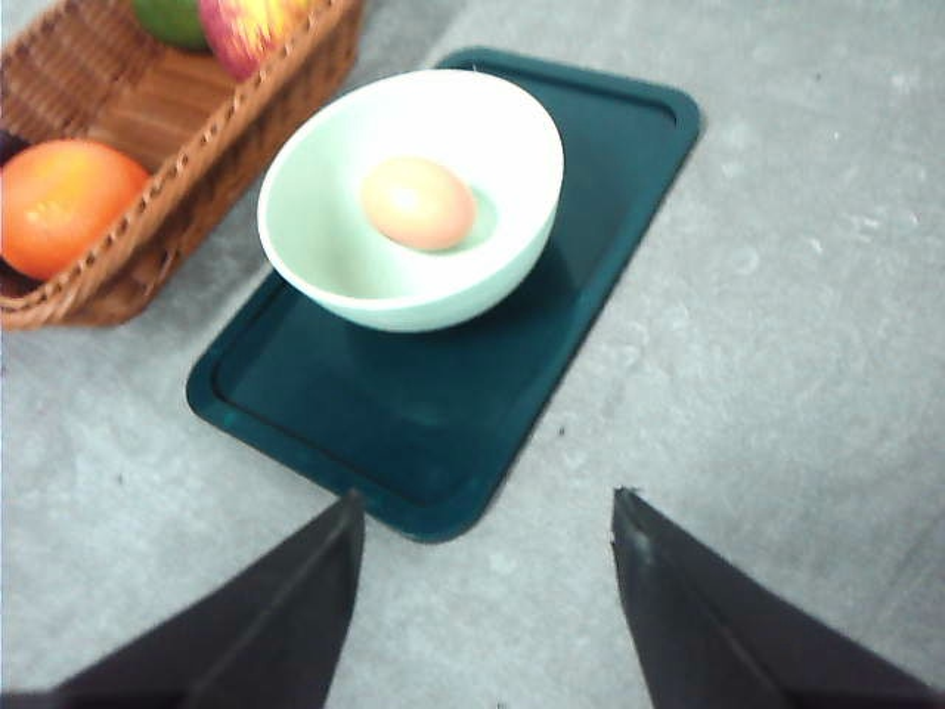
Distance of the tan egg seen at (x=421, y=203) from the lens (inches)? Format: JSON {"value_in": 12.0}
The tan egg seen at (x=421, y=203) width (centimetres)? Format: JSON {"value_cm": 5.6}
